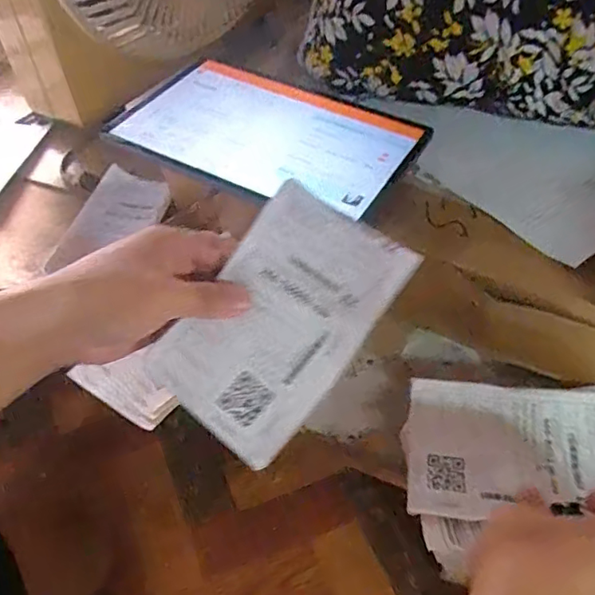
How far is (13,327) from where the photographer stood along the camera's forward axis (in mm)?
300

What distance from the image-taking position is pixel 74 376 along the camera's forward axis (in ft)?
1.484

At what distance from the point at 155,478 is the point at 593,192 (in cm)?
64.0

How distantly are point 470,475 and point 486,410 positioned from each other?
50 mm

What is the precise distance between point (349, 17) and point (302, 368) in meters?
0.369

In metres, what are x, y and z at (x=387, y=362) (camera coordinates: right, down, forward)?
(0.072, 0.052, 0.449)

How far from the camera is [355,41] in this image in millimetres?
531

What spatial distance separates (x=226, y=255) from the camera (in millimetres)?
354

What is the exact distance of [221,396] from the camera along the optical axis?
0.322 meters

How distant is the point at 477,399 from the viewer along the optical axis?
0.404m

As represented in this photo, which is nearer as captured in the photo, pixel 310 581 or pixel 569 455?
pixel 569 455

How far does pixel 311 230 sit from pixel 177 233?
0.275 ft

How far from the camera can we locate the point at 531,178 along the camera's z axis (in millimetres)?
513

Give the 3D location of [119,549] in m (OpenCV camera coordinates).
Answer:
(-0.233, 0.329, 0.729)

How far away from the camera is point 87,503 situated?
2.502 ft

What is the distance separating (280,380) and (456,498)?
0.478 ft

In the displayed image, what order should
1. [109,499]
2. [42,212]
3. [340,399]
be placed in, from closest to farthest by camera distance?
[340,399] → [42,212] → [109,499]

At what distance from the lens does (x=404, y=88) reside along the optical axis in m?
0.546

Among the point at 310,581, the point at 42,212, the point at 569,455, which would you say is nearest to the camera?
the point at 569,455

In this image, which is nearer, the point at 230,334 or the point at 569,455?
the point at 230,334

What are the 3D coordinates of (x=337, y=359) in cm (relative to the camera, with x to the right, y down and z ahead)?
(2.3, 3.5, 31.9)

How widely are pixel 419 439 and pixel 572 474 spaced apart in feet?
0.328

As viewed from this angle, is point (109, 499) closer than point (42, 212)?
No
